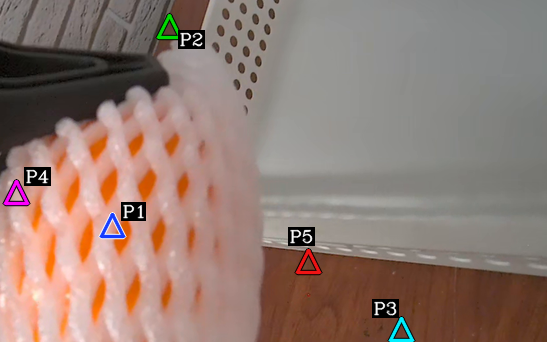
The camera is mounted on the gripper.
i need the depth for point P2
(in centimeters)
The depth of point P2 is 58.6 cm.
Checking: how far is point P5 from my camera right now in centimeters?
The depth of point P5 is 31.8 cm.
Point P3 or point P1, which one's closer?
Out of point P1 and point P3, closest to the camera is point P1.
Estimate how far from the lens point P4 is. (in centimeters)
Point P4 appears at a camera distance of 7.0 cm.
